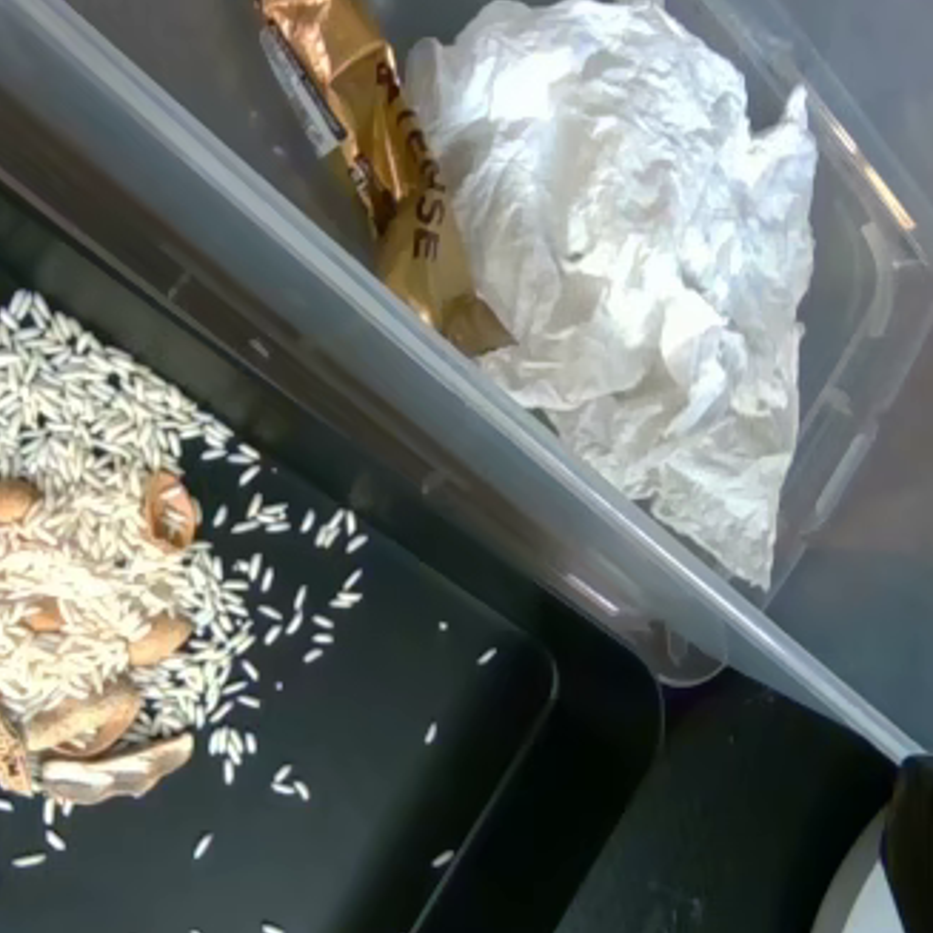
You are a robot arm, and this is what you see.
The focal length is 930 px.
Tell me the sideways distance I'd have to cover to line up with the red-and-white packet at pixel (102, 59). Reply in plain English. I can't see the red-and-white packet here.
